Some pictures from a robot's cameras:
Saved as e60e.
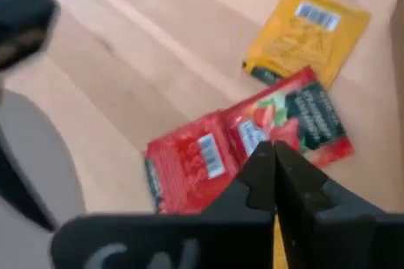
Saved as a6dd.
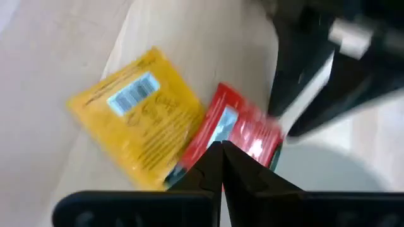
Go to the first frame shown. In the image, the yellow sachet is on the right.
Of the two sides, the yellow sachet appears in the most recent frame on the left.
